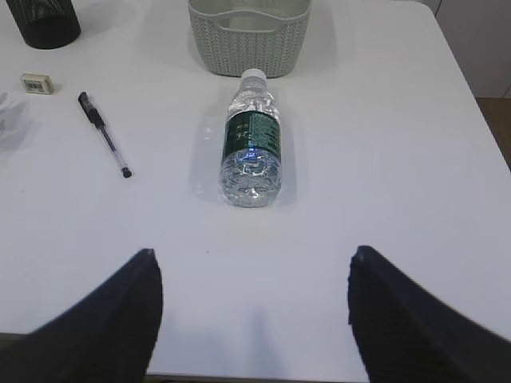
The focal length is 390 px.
Operator: What is the distance that the fingertips are from the basket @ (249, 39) (cm)?
Robot: 39.9cm.
